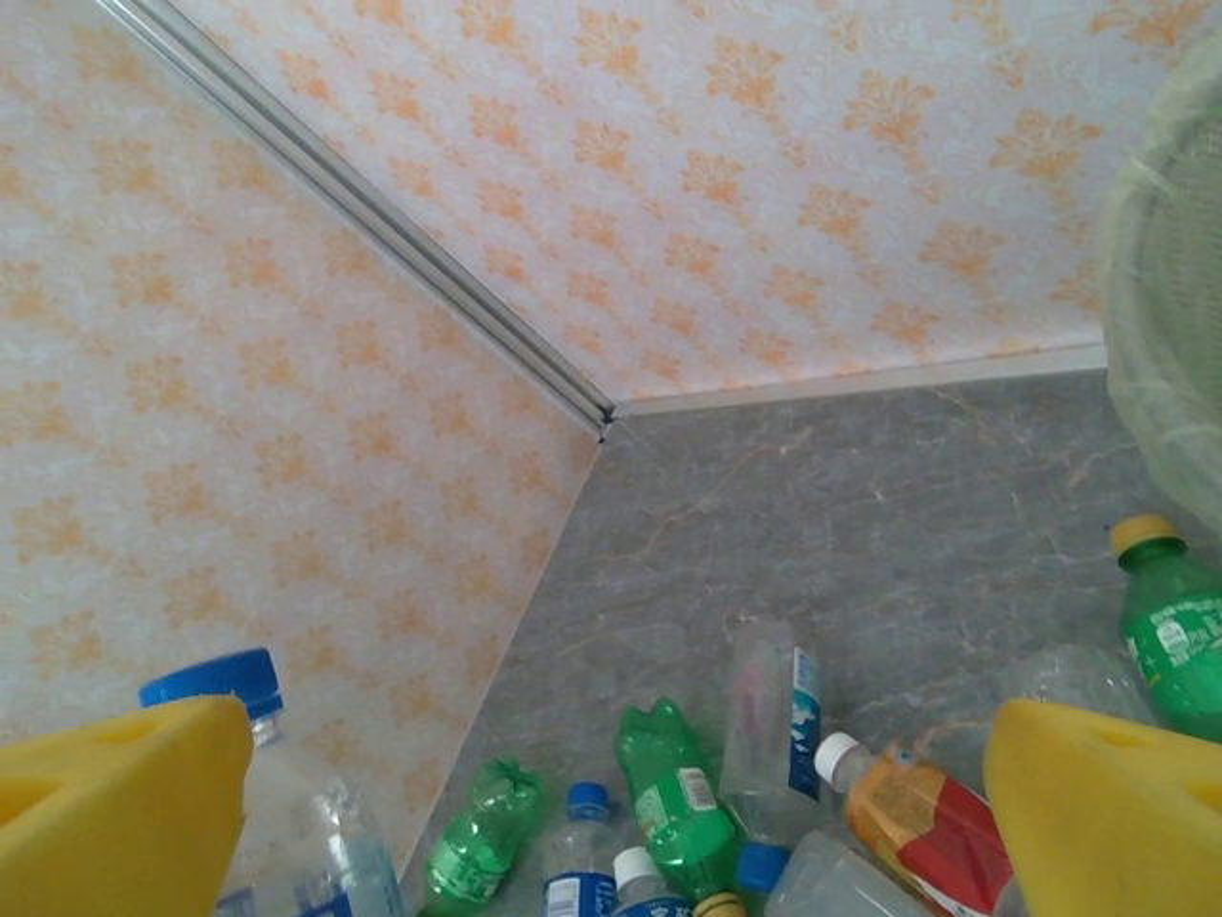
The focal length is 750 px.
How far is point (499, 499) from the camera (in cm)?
87.3
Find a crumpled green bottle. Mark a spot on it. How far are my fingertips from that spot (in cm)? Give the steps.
Where the fingertips would meet: pixel (621, 733), depth ≈ 9.3 cm
Crumpled green bottle: pixel (478, 831), depth ≈ 59.1 cm
Ahead = object depth − fingertip depth = 59.1 − 9.3 = 49.8 cm
Right of the fingertips ≈ -11.2 cm
Down from the fingertips ≈ 26.7 cm
Distance = √(ahead² + right² + down²) = √(49.8² + (-11.2)² + 26.7²) = 57.6 cm
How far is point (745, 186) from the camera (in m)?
0.565
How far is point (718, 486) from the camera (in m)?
0.711
